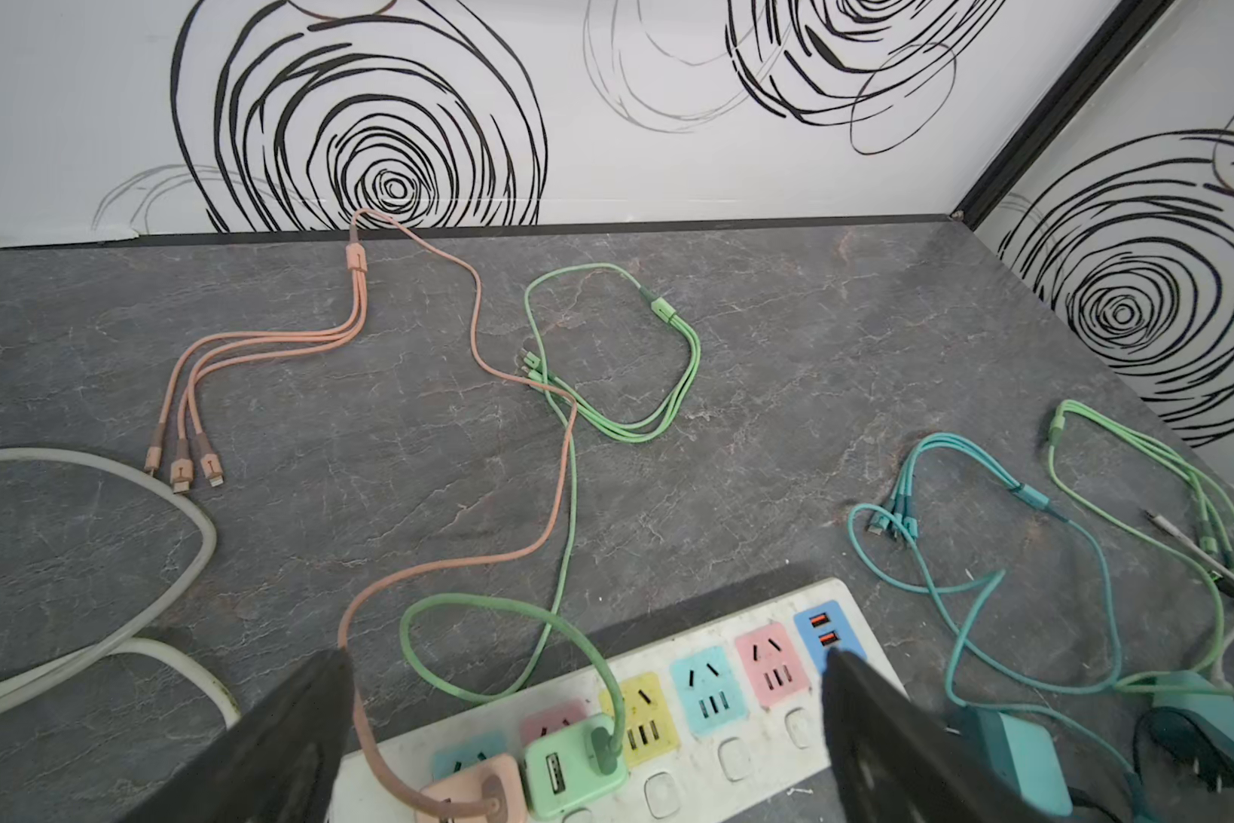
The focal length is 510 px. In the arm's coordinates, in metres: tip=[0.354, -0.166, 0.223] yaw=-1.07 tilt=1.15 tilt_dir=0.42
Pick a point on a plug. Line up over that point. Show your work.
Plug: at (493, 778)
Spot straight below the gripper: (518, 753)
Gap right in the image ~ -0.009 m
Gap up in the image ~ -0.009 m
Image right, in the arm's axes = (cos(yaw), sin(yaw)) = (cos(-1.07), sin(-1.07)) = (0.480, -0.877)
Image up, in the arm's axes = (-sin(yaw), cos(yaw)) = (0.877, 0.480)
Move = gap right * image right + gap up * image up = -0.009 * (0.480, -0.877) + (-0.009) * (0.877, 0.480) = (-0.012, 0.004) m
Target = tip + move = (0.354, -0.166) + (-0.012, 0.004) = (0.342, -0.162) m
Length of the move = sqrt((-0.012)**2 + 0.004**2) = 0.013 m
Already lined up (within 0.02 m)? 0.013 < 0.02, so yes
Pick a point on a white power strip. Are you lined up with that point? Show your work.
White power strip: at (749, 747)
Spot straight below the gripper: (518, 753)
Gap right in the image ~ 0.122 m
Gap up in the image ~ 0.006 m
Image right, in the arm's axes = (cos(yaw), sin(yaw)) = (cos(-1.07), sin(-1.07)) = (0.480, -0.877)
Image up, in the arm's axes = (-sin(yaw), cos(yaw)) = (0.877, 0.480)
Move = gap right * image right + gap up * image up = 0.122 * (0.480, -0.877) + 0.006 * (0.877, 0.480) = (0.064, -0.104) m
Target = tip + move = (0.354, -0.166) + (0.064, -0.104) = (0.418, -0.270) m
Length of the move = sqrt(0.064**2 + (-0.104)**2) = 0.122 m
Lined up (within 0.02 m)? 0.122 >= 0.02, so no
